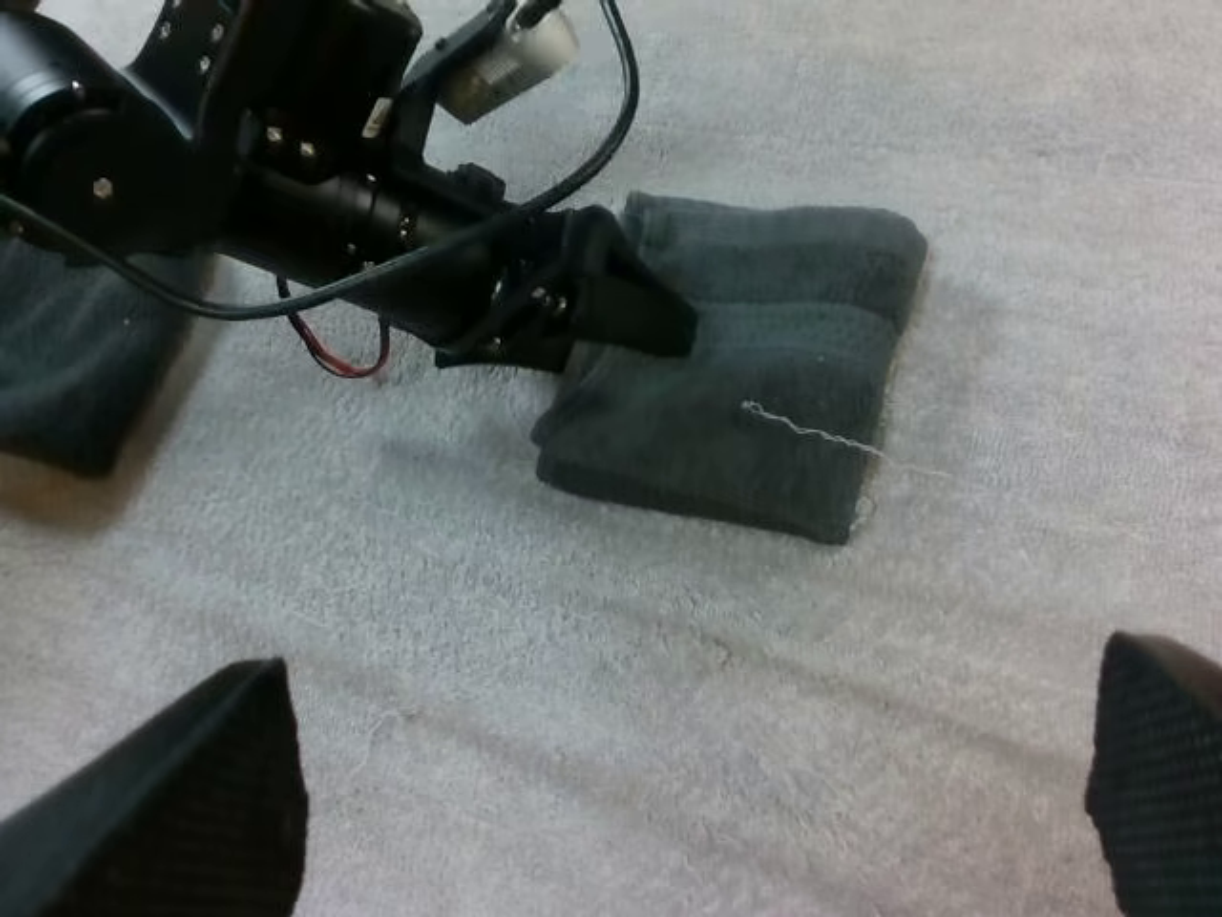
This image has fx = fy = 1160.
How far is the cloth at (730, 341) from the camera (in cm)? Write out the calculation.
Physical size ~ 14.2 cm
Edge pixels: (684, 512), (766, 212)
Apparent size = sqrt((766 - 684)**2 + (512 - 212)**2) = 311 px
Distance from the camera = focal length * physical size / apparent size = 1160 * 14.2 / 311 = 53.0 cm
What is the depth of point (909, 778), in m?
0.44
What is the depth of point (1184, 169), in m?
0.50
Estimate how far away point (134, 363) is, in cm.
58.1
